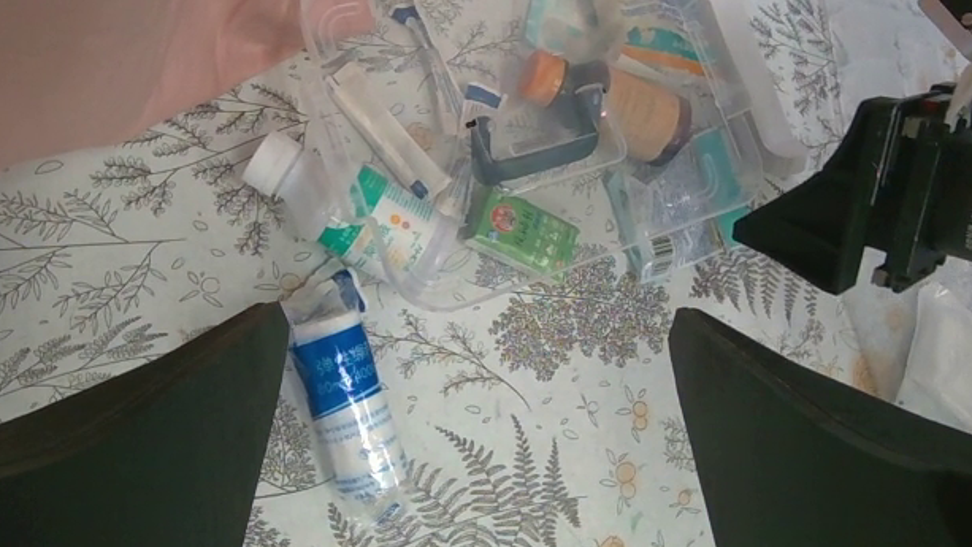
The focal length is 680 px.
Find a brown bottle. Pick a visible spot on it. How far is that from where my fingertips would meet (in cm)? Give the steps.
Where the fingertips would meet: at (480, 318), depth ≈ 14.9 cm
Brown bottle: at (652, 113), depth ≈ 39.0 cm
Ahead = object depth − fingertip depth = 39.0 − 14.9 = 24.1 cm
Right of the fingertips ≈ 9.5 cm
Down from the fingertips ≈ -8.7 cm
Total distance = √(ahead² + right² + down²) = √(24.1² + 9.5² + (-8.7)²) = 27.3 cm
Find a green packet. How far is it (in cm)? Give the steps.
Position in the image: (522, 233)
Edges: (470, 210), (573, 258)
Apparent size = √((573 − 470)² + (258 − 210)²) = 114 px
Physical size ≈ 6.3 cm
Depth = focal length × physical size ÷ apparent size = 680 × 6.3 ÷ 114 = 37.6 cm
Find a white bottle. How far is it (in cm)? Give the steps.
Position in the image: (419, 233)
Edges: (254, 154), (441, 264)
Apparent size = √((441 − 254)² + (264 − 154)²) = 217 px
Physical size ≈ 9.9 cm
Depth = focal length × physical size ÷ apparent size = 680 × 9.9 ÷ 217 = 31.0 cm
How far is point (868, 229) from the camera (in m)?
0.344
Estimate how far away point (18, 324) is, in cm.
28.9
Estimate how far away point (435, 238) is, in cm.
32.3
